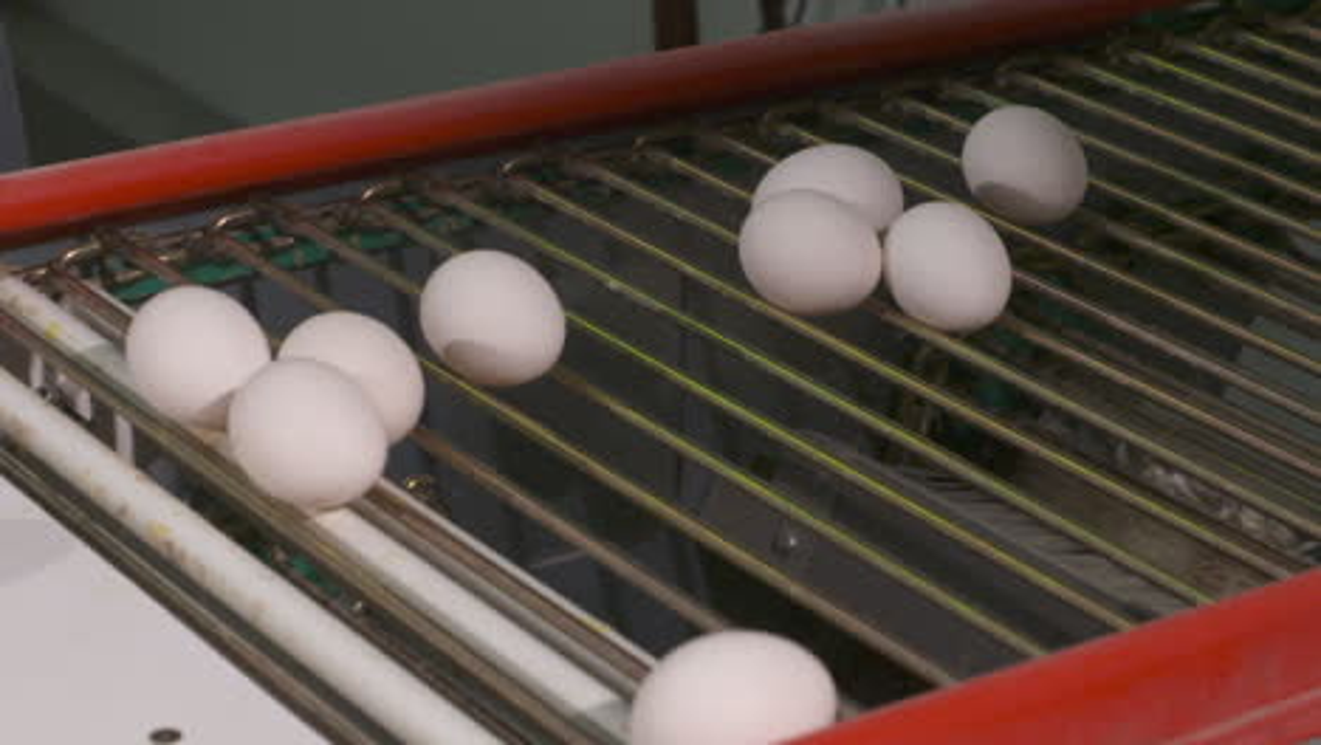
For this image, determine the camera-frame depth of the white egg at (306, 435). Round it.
1.1m.
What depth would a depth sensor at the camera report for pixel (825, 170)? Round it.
1.3m.
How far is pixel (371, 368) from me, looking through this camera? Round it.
1.2m.
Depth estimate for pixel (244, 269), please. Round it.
1.3m.
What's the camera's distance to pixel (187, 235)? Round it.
1.3m.
